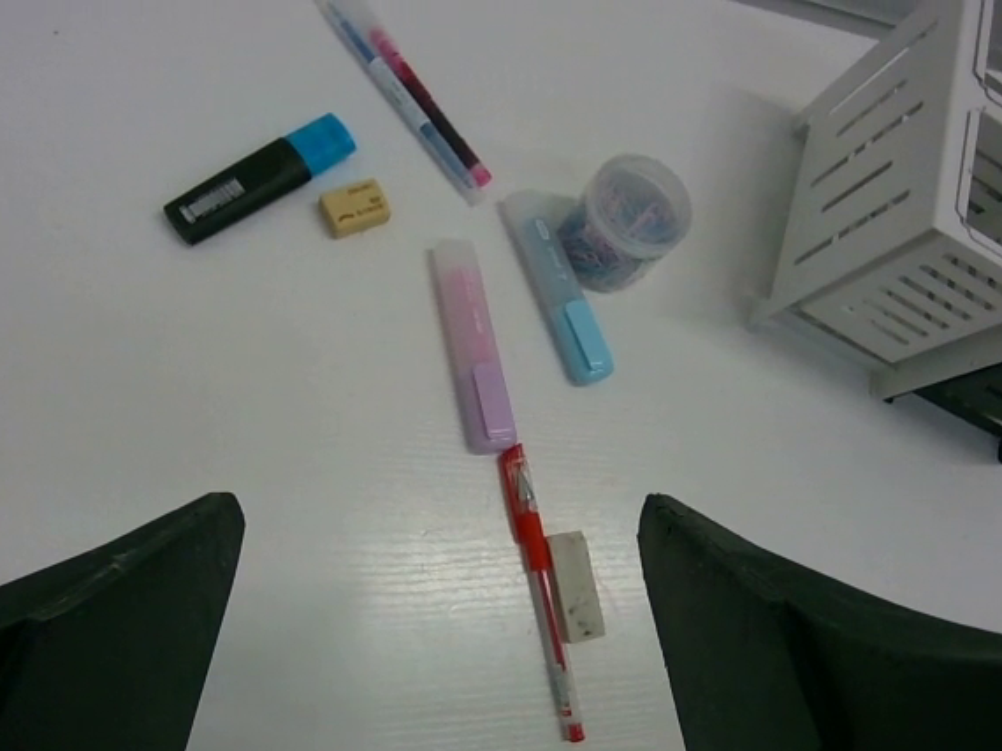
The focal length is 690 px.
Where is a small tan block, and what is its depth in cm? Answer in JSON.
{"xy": [355, 210], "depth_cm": 36.1}
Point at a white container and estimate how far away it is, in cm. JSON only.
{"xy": [899, 262], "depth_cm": 34.0}
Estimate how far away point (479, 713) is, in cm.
32.5
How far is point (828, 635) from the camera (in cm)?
7.4
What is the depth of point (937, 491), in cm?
44.3
